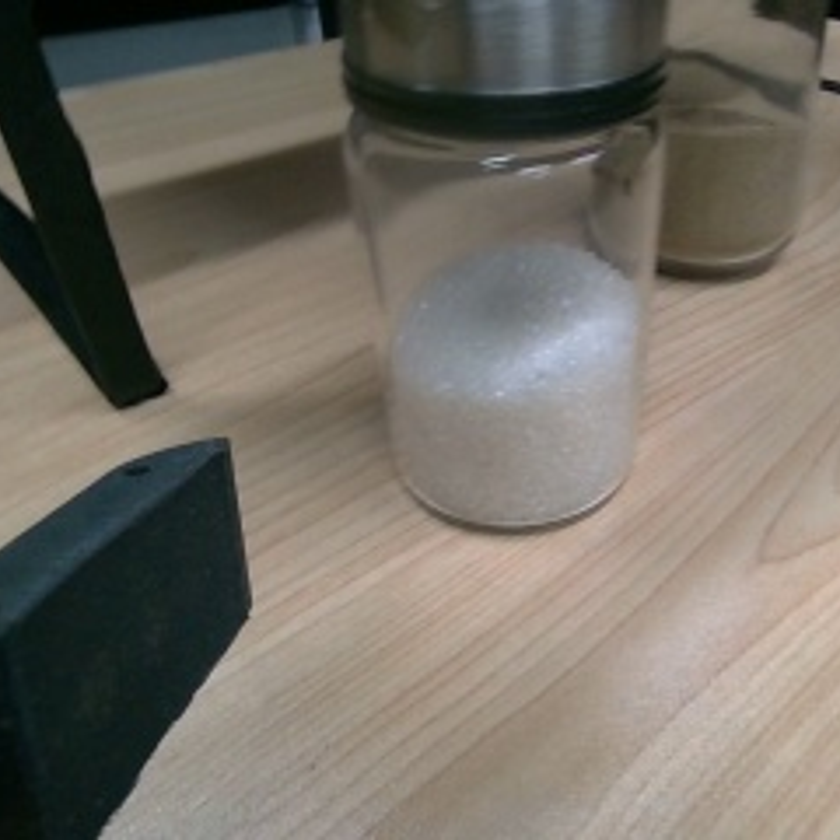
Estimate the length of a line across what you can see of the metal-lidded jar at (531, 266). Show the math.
True size ~ 5.5 cm
Endpoints: (372, 266), (652, 266)
Apparent size = 652 - 372 = 280 px
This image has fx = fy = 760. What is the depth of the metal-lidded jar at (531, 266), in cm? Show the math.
Depth = focal length * true size / apparent size = 760 * 5.5 / 280 = 14.9 cm
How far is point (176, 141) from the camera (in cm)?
34.8
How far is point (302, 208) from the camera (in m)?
0.295
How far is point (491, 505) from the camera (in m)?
0.159
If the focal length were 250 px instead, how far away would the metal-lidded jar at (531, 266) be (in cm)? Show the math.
Depth = focal length * true size / apparent size = 250 * 5.5 / 280 = 4.9 cm
